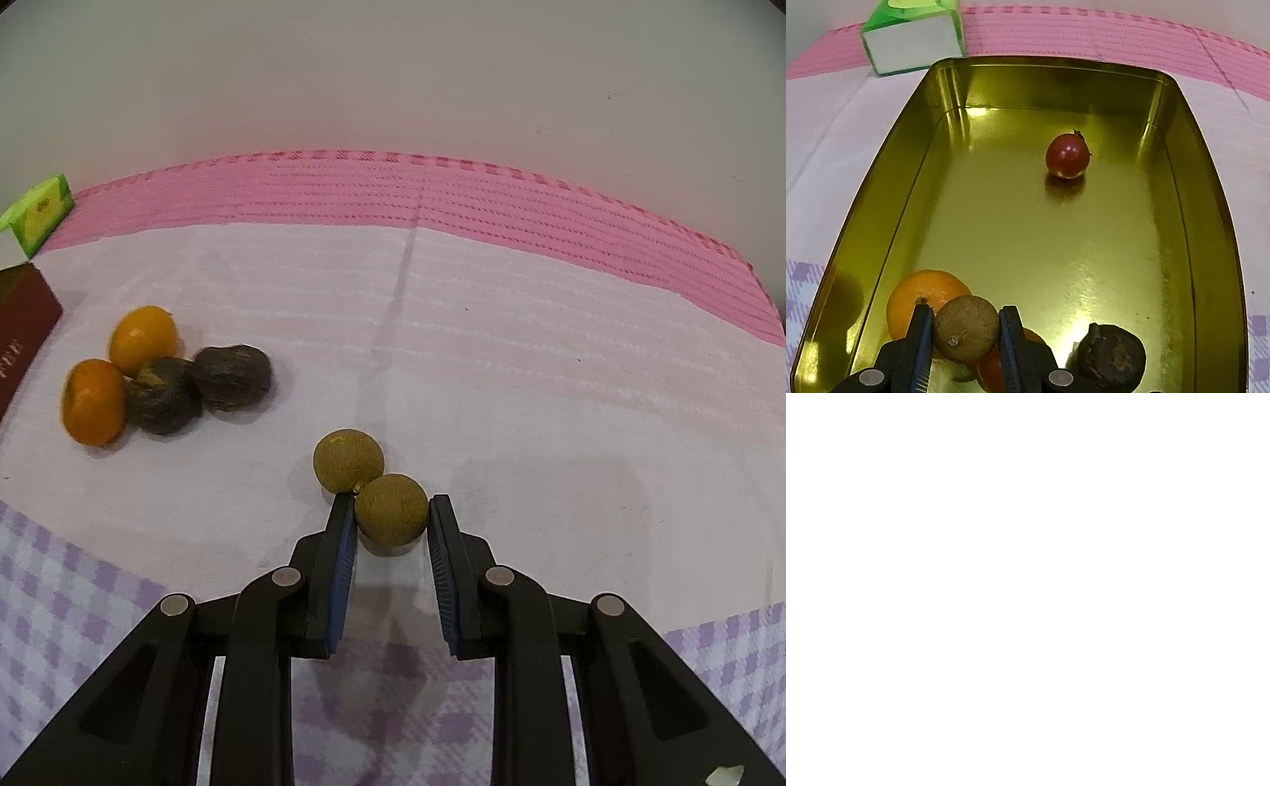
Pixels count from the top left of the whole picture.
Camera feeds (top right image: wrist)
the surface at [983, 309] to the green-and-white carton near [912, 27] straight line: 28.0 centimetres.
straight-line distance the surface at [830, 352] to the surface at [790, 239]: 11.1 centimetres.
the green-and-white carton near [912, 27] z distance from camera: 27.6 centimetres.
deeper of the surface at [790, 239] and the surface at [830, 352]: The surface at [790, 239].
